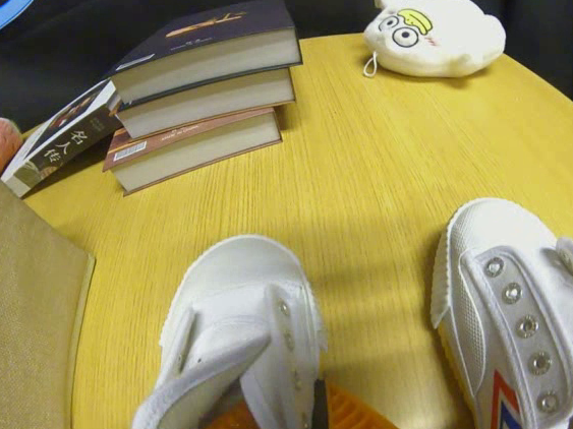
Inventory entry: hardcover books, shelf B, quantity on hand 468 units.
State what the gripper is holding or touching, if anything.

It appears to be at or touching a white shoe, though a firm grip can't be confirmed.

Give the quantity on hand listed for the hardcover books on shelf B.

The listed quantity on hand is 468 units.

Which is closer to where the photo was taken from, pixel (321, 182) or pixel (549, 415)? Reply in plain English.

That would be pixel (549, 415).

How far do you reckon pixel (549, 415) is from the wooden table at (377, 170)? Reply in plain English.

Just about 23.3 cm.

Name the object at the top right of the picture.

A white plush toy with a cartoon face

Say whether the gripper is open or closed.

It can't be clearly told, because much of the gripper is hidden or out of view.

